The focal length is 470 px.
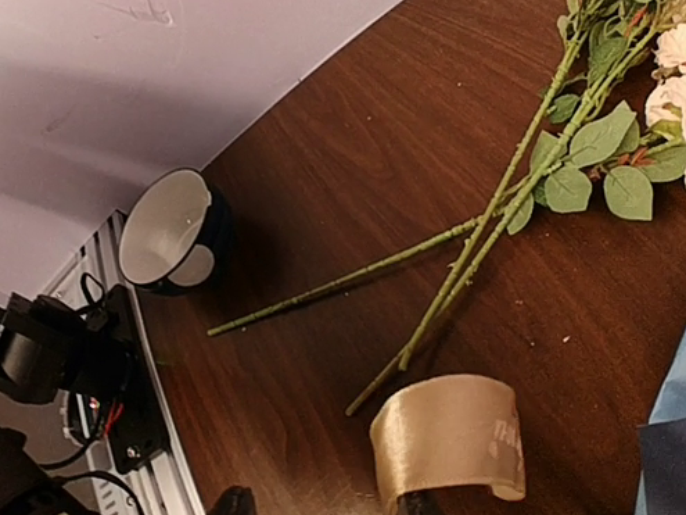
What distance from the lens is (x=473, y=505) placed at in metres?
0.248

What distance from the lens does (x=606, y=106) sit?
0.309m

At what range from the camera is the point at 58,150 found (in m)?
0.457

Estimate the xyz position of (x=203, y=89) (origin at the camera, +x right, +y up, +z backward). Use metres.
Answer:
(-0.153, 0.186, -0.481)

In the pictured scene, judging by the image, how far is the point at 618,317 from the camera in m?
0.251

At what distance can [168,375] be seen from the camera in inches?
15.73

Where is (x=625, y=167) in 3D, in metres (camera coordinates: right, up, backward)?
(0.180, 0.056, -0.258)

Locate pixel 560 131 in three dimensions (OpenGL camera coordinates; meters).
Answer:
(0.161, 0.092, -0.313)

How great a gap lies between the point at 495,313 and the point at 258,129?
1.030 ft

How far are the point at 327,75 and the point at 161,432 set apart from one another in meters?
0.379

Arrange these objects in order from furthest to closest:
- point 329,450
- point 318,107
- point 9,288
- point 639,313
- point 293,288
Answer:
point 9,288 → point 318,107 → point 293,288 → point 329,450 → point 639,313

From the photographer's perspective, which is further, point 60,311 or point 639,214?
point 60,311

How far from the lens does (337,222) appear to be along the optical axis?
1.246ft

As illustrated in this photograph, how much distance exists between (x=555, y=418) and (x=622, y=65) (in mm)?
243

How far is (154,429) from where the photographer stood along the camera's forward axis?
36.9 cm

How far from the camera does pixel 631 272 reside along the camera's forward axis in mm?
257

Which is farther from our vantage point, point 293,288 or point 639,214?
point 293,288

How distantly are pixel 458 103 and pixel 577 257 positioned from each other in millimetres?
166

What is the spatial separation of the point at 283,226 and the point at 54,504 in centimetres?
30.6

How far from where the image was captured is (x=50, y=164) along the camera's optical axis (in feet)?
1.523

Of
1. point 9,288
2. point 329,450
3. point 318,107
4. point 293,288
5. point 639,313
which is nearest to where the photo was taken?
point 639,313

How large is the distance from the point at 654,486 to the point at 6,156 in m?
0.608
